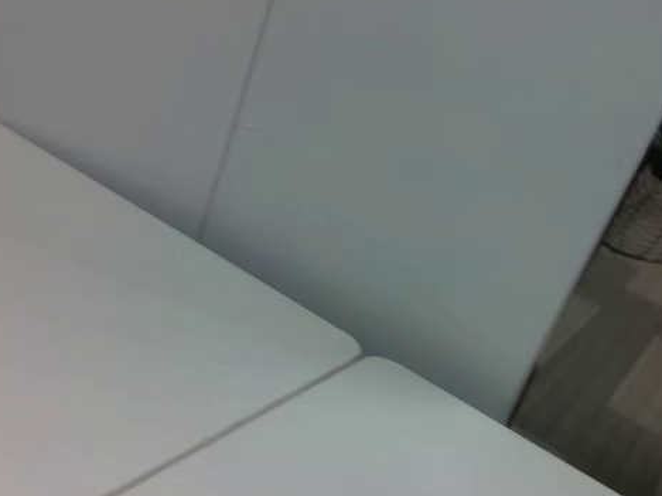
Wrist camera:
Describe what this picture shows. Two empty white tabletops meet in front of a pale grey upright partition, with a patch of grey-brown floor and part of a dark mesh object visible at the right.
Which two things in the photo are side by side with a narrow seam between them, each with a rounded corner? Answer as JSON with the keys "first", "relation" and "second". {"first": "white tabletop", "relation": "next to", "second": "another white tabletop"}
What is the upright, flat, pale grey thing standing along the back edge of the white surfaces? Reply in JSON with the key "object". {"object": "partition panel"}
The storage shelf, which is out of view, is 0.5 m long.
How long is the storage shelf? 0.5 m long
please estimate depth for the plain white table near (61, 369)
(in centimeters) 62.8 cm
